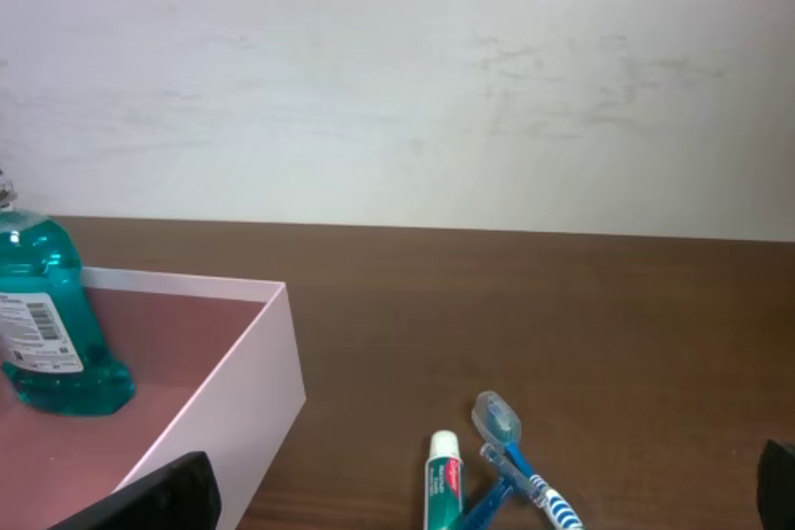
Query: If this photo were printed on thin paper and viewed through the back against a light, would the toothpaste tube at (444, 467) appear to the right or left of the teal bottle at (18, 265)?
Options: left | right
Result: left
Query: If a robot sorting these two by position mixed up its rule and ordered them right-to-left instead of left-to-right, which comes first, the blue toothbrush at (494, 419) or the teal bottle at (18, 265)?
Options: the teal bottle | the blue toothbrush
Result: the blue toothbrush
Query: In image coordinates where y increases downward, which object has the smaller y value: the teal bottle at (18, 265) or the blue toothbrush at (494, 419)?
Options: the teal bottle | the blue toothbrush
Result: the teal bottle
